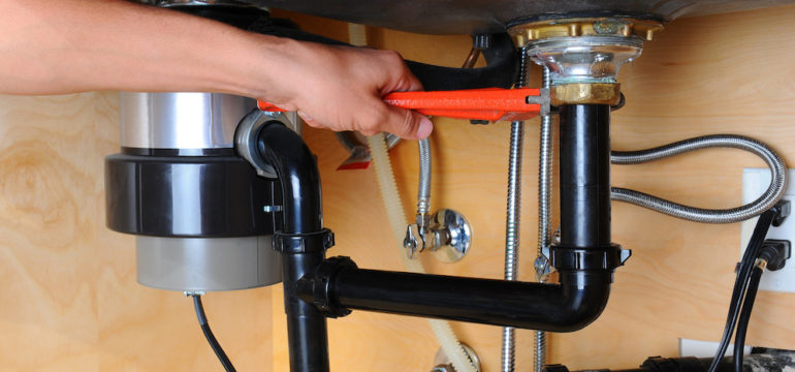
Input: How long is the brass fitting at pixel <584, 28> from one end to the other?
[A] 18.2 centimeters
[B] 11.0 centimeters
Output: [B]
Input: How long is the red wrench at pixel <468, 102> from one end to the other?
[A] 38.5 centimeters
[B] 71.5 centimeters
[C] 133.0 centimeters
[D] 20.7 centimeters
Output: [D]
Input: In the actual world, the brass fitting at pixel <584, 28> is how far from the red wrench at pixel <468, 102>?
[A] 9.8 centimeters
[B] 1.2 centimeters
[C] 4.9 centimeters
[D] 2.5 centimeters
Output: [A]
